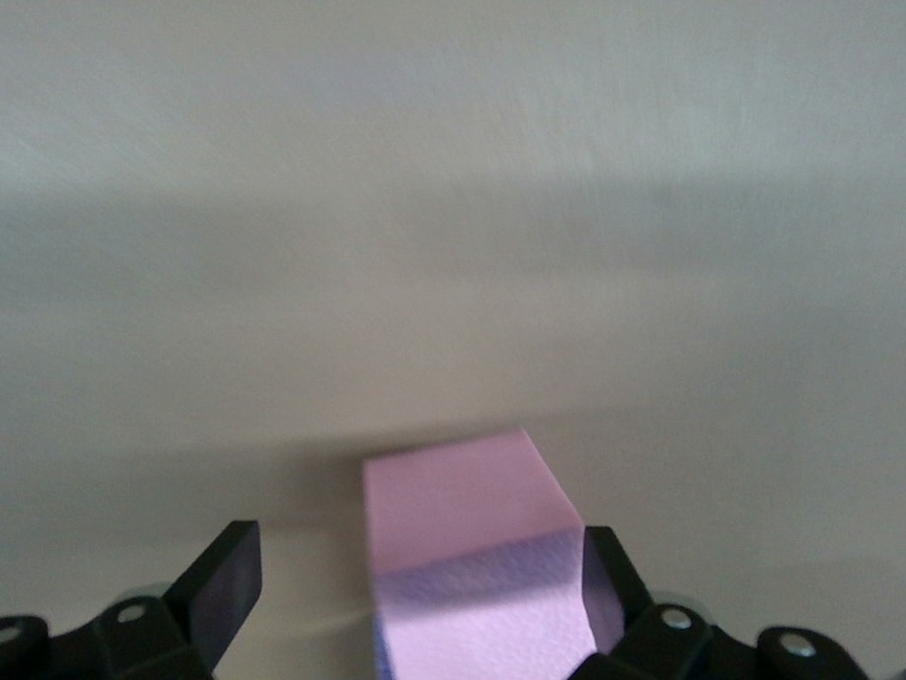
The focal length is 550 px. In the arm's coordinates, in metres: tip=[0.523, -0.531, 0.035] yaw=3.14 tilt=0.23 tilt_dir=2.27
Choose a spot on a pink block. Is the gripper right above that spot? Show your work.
Pink block: pixel (476, 554)
Spot straight below the gripper: (423, 553)
Error right in the picture ~ 0.012 m
Error up in the picture ~ 0.012 m
Picture right, in the arm's axes = (cos(yaw), sin(yaw)) = (cos(3.14), sin(3.14)) = (-1.000, 0.002)
Picture up, in the arm's axes = (-sin(yaw), cos(yaw)) = (-0.002, -1.000)
Move = error right * picture right + error up * picture up = 0.012 * (-1.000, 0.002) + 0.012 * (-0.002, -1.000) = (-0.012, -0.012) m
Goal = tip + move = (0.523, -0.531) + (-0.012, -0.012) = (0.511, -0.543) m
Length of the move = sqrt((-0.012)**2 + (-0.012)**2) = 0.017 m
Lined up (within 0.02 m)? 0.017 < 0.02, so yes
